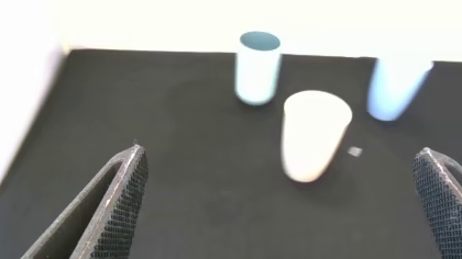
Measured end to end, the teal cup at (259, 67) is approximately 11.6 centimetres.
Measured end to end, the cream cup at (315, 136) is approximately 11.6 centimetres.
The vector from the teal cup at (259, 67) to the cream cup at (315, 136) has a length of 18.4 centimetres.
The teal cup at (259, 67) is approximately 6.7 centimetres in width.
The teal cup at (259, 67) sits 53.8 centimetres from the camera.
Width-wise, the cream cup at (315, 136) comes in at 7.4 centimetres.
